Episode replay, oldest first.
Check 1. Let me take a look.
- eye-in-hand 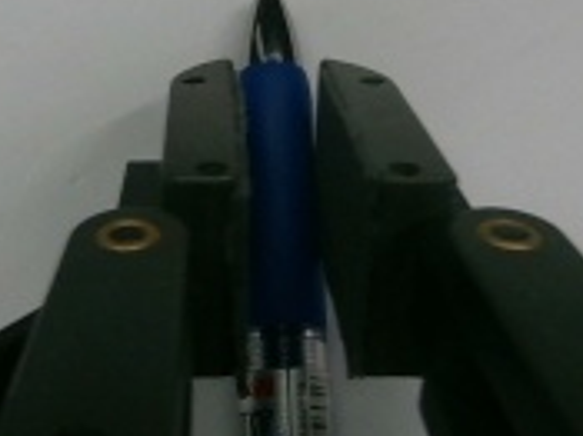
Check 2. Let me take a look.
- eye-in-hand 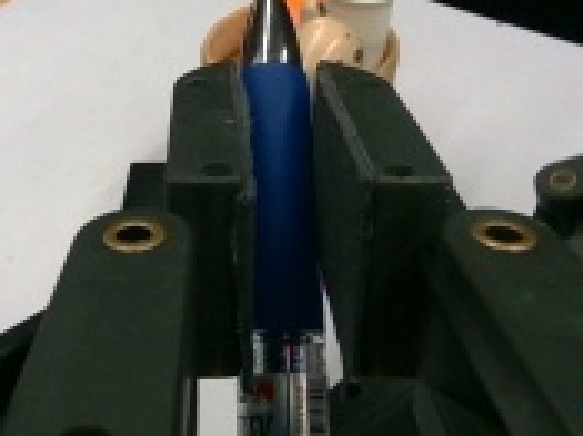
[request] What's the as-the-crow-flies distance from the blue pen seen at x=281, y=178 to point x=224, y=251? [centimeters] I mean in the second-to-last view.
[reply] about 2.0cm
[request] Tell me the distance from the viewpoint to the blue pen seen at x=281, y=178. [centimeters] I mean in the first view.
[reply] about 9.5cm
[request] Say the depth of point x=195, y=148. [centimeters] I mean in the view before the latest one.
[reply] about 8.1cm
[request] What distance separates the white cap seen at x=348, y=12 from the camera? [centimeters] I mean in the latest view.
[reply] about 24.3cm
